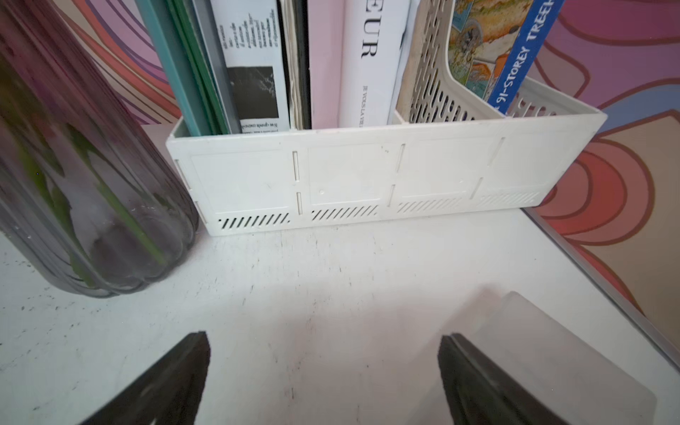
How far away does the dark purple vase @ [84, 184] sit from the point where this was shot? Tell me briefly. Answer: 13.5 cm.
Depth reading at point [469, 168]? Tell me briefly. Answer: The depth is 20.8 cm.
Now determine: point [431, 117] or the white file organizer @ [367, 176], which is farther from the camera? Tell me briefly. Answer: Probably point [431, 117].
